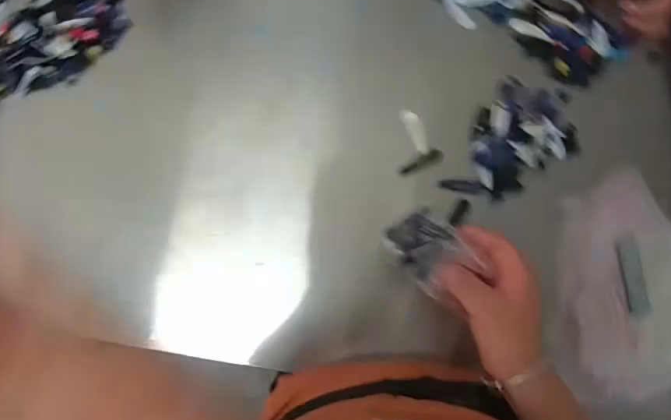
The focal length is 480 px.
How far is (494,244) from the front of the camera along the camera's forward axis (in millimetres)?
369

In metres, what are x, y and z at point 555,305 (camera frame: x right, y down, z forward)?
(0.221, 0.089, 0.433)

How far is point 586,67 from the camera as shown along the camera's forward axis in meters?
0.487

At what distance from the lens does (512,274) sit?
1.160ft

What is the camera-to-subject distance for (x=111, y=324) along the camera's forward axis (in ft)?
2.680

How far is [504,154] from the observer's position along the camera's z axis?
46.9cm

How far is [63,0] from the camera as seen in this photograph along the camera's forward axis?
51.2cm

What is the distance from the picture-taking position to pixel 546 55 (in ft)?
1.609

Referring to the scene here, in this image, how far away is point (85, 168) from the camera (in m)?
0.802

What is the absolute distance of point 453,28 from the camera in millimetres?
537
